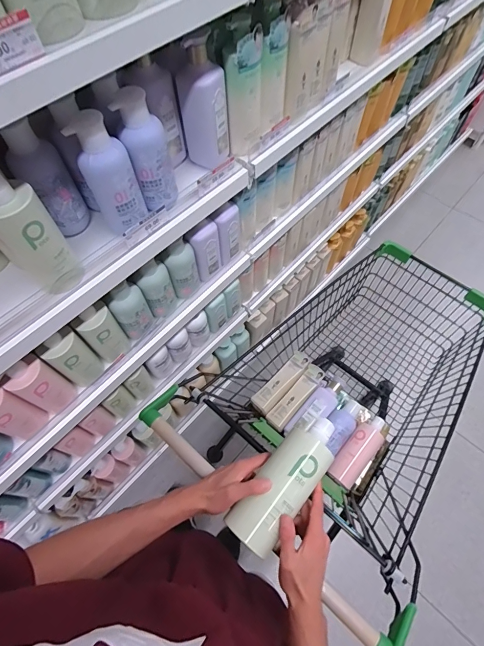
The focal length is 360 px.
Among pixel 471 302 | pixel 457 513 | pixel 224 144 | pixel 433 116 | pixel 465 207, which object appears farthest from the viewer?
pixel 465 207

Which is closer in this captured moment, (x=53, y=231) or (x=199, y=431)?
(x=53, y=231)

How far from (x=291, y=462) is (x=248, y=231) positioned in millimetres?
663

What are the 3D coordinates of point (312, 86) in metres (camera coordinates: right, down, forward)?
(0.162, -0.542, 0.824)

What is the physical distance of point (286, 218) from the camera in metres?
1.105

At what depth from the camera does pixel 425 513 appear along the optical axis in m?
1.377

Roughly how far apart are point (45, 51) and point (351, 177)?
3.915ft

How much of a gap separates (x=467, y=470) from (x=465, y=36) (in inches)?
65.30

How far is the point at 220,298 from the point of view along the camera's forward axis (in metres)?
1.142

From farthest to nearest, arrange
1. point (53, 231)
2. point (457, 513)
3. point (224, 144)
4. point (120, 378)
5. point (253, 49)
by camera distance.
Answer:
point (457, 513) > point (120, 378) > point (224, 144) > point (253, 49) > point (53, 231)

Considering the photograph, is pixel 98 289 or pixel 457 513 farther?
pixel 457 513

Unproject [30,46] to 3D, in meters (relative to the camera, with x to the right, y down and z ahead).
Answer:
(-0.224, -0.292, 0.379)

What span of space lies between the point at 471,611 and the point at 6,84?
71.30 inches

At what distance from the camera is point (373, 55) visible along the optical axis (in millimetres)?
958

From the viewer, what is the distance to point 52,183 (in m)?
0.591

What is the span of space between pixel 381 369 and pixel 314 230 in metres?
0.582

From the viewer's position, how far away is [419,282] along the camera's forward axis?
1.082 m

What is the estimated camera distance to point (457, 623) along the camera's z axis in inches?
47.51

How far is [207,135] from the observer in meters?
0.720

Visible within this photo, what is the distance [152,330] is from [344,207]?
3.409ft

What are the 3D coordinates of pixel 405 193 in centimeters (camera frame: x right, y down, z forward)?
(91.6, -72.7, 200.9)

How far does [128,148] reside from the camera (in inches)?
23.81

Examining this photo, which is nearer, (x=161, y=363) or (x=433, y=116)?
(x=161, y=363)
